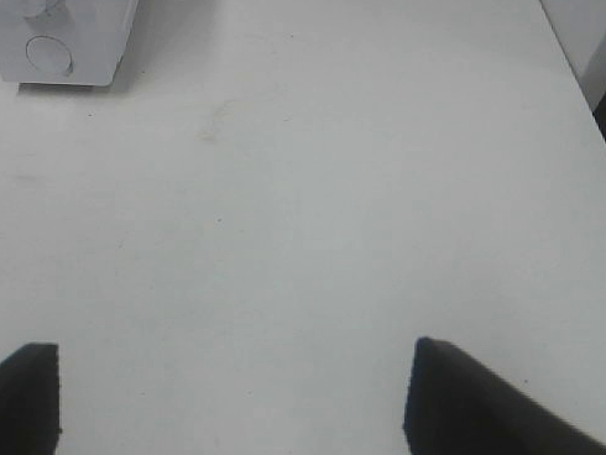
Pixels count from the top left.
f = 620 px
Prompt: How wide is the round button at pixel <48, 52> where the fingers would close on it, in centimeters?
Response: 3.6 cm or so.

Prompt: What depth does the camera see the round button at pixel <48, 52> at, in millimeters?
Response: Approximately 489 mm.

